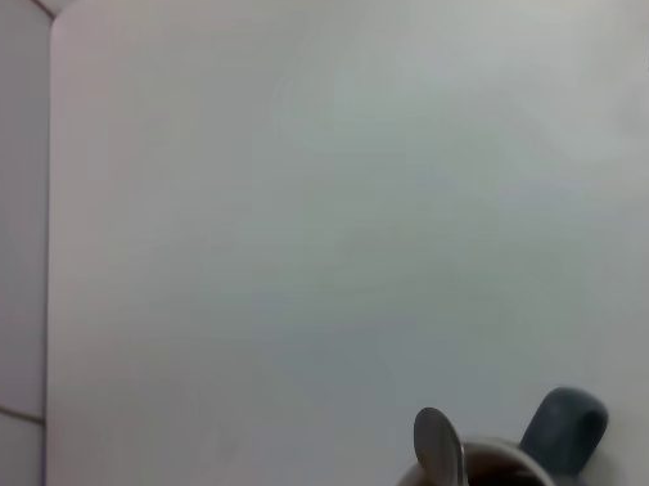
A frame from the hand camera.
In this image, the surface at <40, 328> is behind the surface at <614, 291> by roughly 178 mm.
In this image, the surface at <98, 323> is behind the surface at <166, 478> by roughly 76 mm.
In this image, the surface at <174, 153> is behind the surface at <598, 82> by roughly 136 mm.
